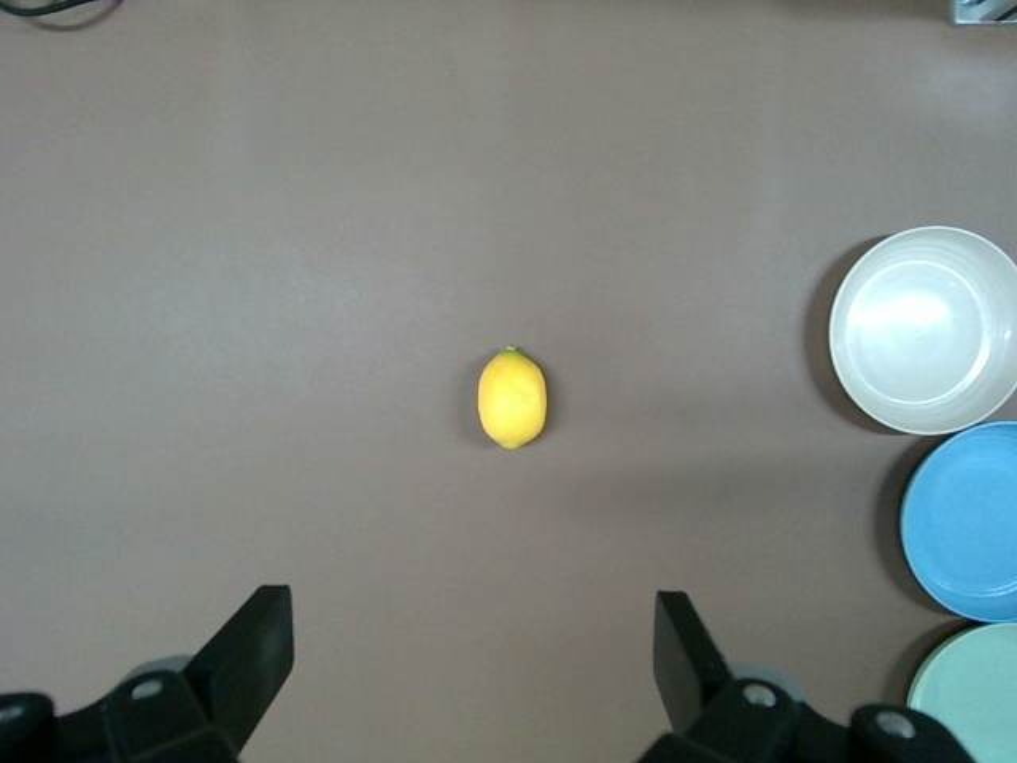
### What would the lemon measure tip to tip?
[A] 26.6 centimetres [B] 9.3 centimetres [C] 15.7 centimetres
B

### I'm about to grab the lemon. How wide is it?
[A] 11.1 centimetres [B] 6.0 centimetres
B

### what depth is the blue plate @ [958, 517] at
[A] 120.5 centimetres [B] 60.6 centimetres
B

